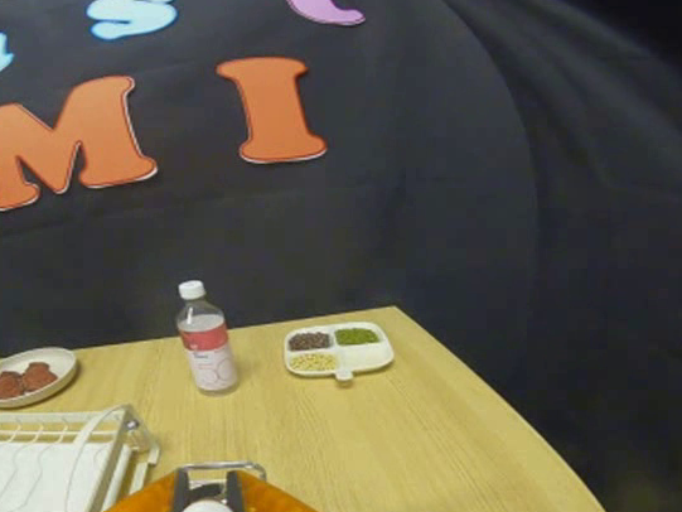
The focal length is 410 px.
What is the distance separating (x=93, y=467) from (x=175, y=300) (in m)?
0.441

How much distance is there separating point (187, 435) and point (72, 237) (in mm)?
491

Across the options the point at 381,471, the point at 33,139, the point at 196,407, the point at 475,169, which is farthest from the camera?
the point at 475,169

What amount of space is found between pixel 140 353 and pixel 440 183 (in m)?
0.668

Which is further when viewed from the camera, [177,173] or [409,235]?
[409,235]

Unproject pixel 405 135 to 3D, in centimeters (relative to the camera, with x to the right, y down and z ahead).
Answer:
(13.8, -26.3, 76.4)

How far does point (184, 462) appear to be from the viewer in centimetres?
37.1

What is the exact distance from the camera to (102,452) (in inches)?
13.67

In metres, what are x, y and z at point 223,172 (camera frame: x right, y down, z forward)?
(-0.195, -0.174, 0.699)

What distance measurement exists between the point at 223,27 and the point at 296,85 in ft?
0.600

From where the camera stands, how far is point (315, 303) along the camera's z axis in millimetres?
799

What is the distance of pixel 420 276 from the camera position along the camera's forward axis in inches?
32.86

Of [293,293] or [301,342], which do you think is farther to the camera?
[293,293]

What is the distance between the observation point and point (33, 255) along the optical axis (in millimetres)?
633

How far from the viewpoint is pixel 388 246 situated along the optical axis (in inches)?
31.71

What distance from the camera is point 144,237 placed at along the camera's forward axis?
687 mm

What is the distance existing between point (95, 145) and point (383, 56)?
0.572 metres

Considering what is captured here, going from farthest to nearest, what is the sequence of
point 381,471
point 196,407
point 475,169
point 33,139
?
point 475,169
point 33,139
point 196,407
point 381,471

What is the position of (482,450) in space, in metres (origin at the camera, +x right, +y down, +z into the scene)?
(0.177, 0.228, 0.400)

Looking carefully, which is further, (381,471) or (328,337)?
(328,337)

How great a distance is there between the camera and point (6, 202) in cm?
59.6

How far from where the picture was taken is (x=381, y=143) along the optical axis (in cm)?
75.6

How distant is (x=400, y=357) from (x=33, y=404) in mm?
564
